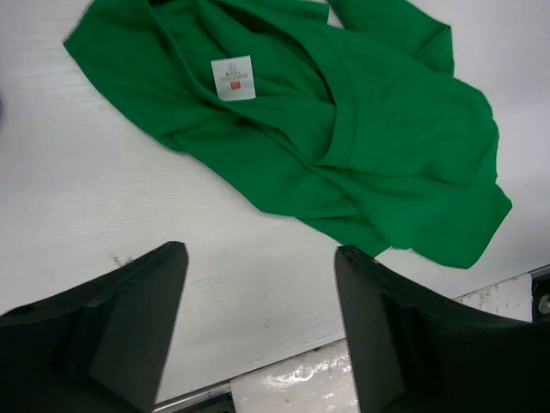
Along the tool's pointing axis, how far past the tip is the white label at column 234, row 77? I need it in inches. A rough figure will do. The white label at column 234, row 77 is 7 in ahead.
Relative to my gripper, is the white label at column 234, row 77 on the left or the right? Left, that's it.
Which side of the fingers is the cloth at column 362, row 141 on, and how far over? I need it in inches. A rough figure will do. It's 3 in to the right.
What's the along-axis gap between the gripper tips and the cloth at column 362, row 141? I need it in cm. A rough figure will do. It's 13 cm.
